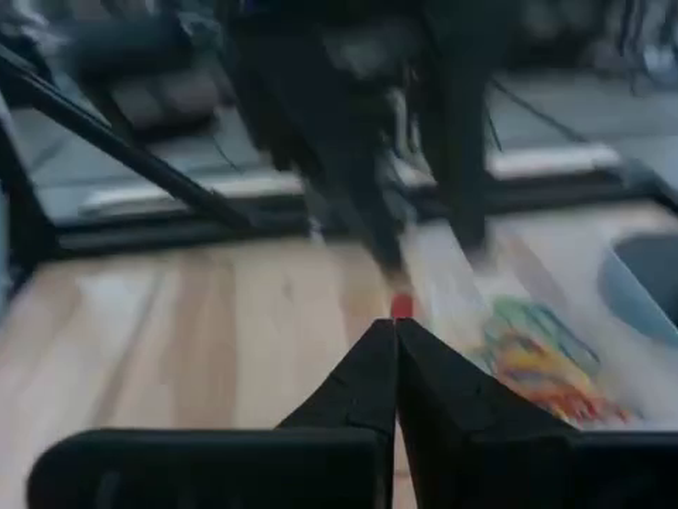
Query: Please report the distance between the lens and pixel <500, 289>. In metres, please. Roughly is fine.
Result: ~0.42 metres.
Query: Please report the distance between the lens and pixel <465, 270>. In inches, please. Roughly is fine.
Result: ~18 inches.
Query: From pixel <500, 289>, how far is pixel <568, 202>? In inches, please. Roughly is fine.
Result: ~8 inches.
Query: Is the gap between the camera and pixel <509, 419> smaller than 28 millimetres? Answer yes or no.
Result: No.
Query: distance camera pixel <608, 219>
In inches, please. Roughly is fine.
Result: ~20 inches.
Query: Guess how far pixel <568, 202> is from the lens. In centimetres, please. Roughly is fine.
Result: ~54 centimetres.
